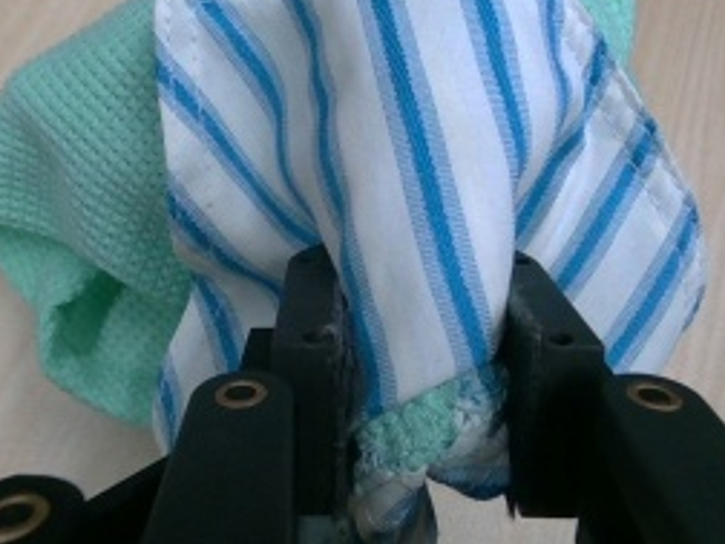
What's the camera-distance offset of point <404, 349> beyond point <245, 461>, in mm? Around 25 mm
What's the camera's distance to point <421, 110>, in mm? Around 84 mm
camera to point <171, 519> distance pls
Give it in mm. Around 53 mm
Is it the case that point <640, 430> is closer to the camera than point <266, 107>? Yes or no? Yes
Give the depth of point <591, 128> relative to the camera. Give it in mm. Around 103 mm
